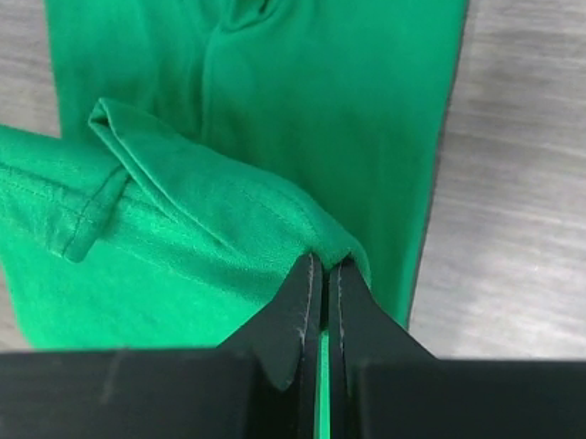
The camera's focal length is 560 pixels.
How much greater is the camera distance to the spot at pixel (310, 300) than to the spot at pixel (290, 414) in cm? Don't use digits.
Six centimetres
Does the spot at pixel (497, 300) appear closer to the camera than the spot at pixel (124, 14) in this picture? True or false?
True
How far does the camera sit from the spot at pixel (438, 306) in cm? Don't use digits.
Twenty-three centimetres
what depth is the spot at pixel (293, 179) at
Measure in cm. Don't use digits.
Twenty-three centimetres
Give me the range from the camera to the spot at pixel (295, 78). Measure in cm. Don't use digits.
Twenty-two centimetres
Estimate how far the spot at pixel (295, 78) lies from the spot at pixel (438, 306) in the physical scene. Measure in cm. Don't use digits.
Eleven centimetres
